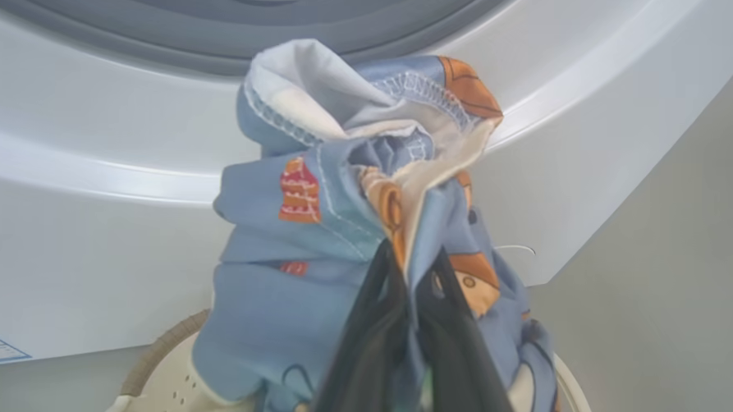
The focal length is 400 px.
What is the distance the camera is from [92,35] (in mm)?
189

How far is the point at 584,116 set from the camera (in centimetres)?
24.9

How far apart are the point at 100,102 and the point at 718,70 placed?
0.37m

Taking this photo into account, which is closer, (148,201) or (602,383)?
(148,201)

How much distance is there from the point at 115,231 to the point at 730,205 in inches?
33.78

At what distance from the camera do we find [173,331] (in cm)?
29.9

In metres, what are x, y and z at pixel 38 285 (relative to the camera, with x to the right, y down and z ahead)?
(-0.216, 0.053, 0.289)

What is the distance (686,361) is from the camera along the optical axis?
43.2 centimetres

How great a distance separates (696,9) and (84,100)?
0.33 metres

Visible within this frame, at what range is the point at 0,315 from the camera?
31.0 centimetres

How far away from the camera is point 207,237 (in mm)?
279

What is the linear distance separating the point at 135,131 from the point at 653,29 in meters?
0.29

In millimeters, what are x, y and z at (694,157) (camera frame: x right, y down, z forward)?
(628, -92, 680)

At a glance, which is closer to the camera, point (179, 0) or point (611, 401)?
point (179, 0)

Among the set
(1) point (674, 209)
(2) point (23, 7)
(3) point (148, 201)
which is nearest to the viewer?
(2) point (23, 7)

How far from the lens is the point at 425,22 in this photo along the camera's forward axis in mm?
203

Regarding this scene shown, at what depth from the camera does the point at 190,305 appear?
0.34 metres

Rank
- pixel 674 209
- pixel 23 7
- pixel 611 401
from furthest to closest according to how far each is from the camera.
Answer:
pixel 674 209
pixel 611 401
pixel 23 7

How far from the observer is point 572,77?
227 mm

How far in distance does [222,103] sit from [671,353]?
551 millimetres

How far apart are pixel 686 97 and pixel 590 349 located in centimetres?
31.3

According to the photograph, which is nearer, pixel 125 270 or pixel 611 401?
pixel 125 270

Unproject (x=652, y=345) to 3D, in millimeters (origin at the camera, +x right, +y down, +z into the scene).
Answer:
(350, 173, 444)
